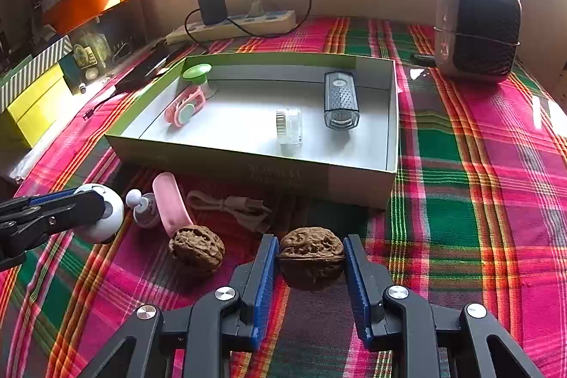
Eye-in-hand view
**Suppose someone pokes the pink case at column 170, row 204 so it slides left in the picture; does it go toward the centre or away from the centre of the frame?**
away from the centre

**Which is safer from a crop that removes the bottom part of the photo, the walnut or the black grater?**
the black grater

